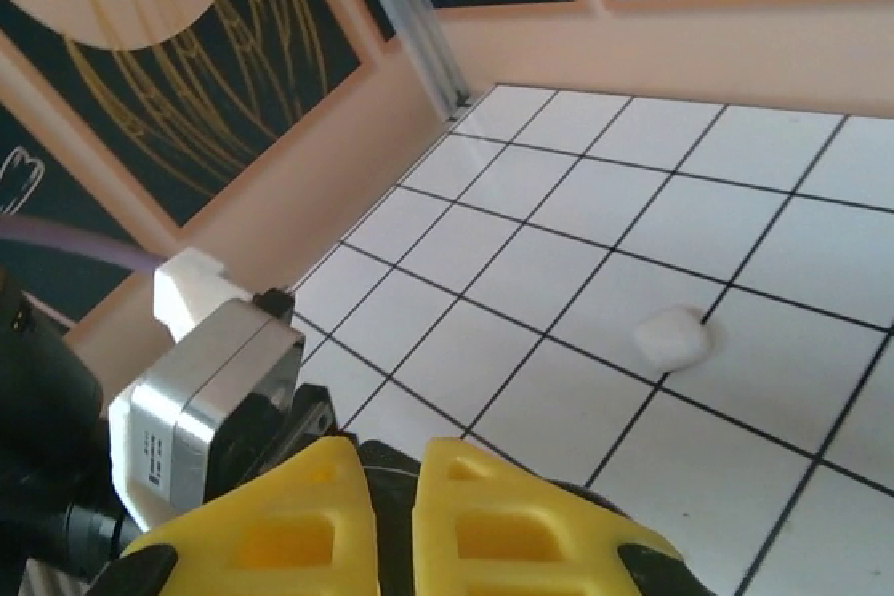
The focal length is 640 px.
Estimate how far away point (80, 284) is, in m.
0.657
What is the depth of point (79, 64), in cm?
61.1
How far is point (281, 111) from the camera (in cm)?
75.4
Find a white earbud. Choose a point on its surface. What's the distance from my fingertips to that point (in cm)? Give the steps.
Where the fingertips would meet: at (394, 478), depth ≈ 9.3 cm
White earbud: at (670, 337), depth ≈ 44.3 cm
Ahead = object depth - fingertip depth = 44.3 - 9.3 = 35.0 cm
Right of the fingertips ≈ 20.1 cm
Down from the fingertips ≈ 3.0 cm
Distance = sqrt(ahead^2 + right^2 + down^2) = sqrt(35.0^2 + 20.1^2 + 3.0^2) = 40.5 cm
